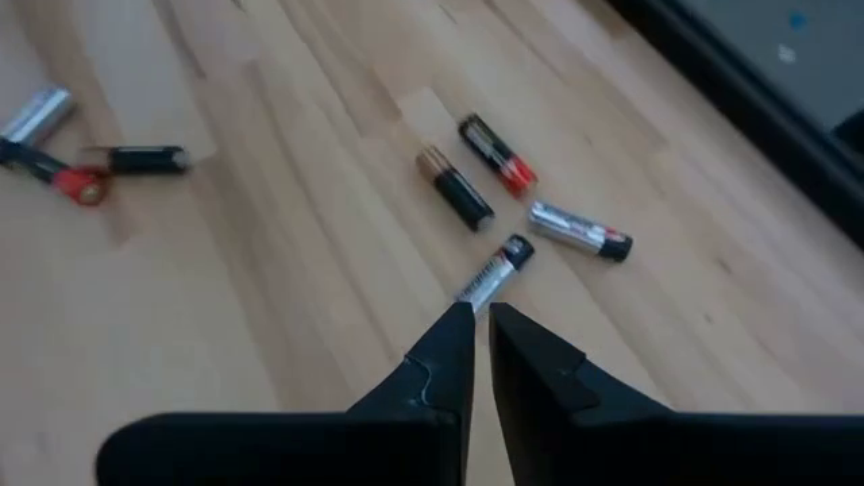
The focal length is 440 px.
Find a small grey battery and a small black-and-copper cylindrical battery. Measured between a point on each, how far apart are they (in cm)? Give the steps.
Small grey battery: at (49, 107), depth ≈ 22.9 cm
Small black-and-copper cylindrical battery: at (466, 201), depth ≈ 21.0 cm
Difference across the image ≈ 22.4 cm
Depth difference = 22.9 - 21.0 = 1.9 cm
Straight-line distance = sqrt(difference across the image^2 + depth difference^2) = sqrt(22.4^2 + 1.9^2) = 22.5 cm
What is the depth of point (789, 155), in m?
0.225
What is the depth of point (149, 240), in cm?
21.3
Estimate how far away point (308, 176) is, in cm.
22.7
